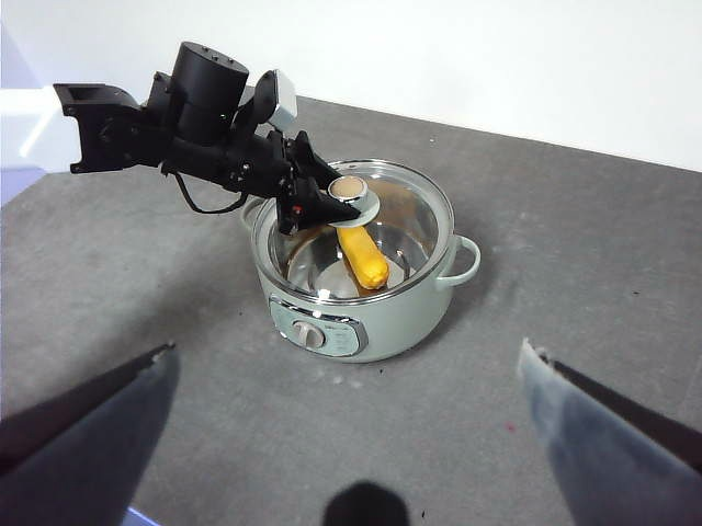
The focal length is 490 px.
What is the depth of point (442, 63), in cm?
84.6
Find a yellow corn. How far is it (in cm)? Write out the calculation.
Pixel: (366, 260)
Edge pixels: (349, 262), (378, 248)
Size in the image = sqrt((378 - 349)**2 + (262 - 248)**2) = 32 px
Physical size ~ 3.9 cm
Distance = focal length * physical size / size in the image = 490 * 3.9 / 32 = 59.7 cm
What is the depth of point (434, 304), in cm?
56.2
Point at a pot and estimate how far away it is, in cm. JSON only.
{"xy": [344, 322], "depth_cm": 51.7}
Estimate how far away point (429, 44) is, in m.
0.832
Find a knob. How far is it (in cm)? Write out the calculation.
Pixel: (308, 334)
Edge pixels: (293, 330), (323, 340)
Size in the image = sqrt((323 - 293)**2 + (340 - 330)**2) = 32 px
Physical size ~ 3.6 cm
Distance = focal length * physical size / size in the image = 490 * 3.6 / 32 = 55.1 cm
